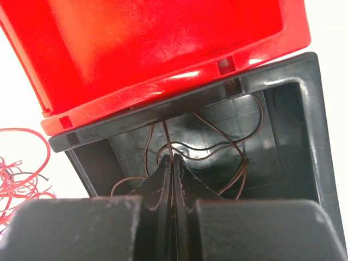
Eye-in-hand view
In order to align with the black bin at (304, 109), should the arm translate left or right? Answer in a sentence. The side of the gripper that the black bin at (304, 109) is on is the right.
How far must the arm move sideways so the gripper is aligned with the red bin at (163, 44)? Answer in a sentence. Centering the tool tip on the red bin at (163, 44) calls for a sideways translation of 0.7 cm left.
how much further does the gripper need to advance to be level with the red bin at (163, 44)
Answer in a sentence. The along-axis distance from the fingertips to the red bin at (163, 44) works out to 7.6 cm.
